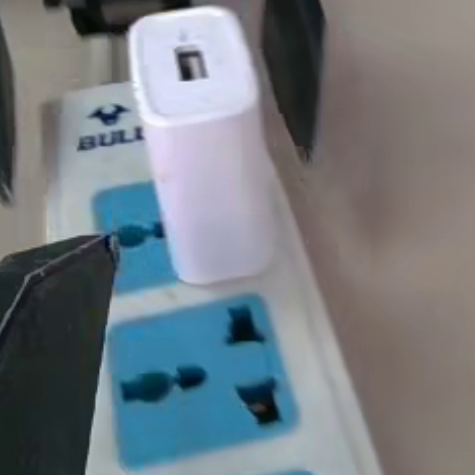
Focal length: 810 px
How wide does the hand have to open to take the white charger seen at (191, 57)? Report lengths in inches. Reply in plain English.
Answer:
Edge to edge, the white charger seen at (191, 57) spans 0.9 inches.
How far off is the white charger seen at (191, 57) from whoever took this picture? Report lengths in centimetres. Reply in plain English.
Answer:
Relative to the camera, the white charger seen at (191, 57) sits at a depth of 16.4 centimetres.
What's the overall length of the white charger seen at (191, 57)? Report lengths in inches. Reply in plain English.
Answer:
Taking its longest dimension, the white charger seen at (191, 57) measures about 2.3 inches.
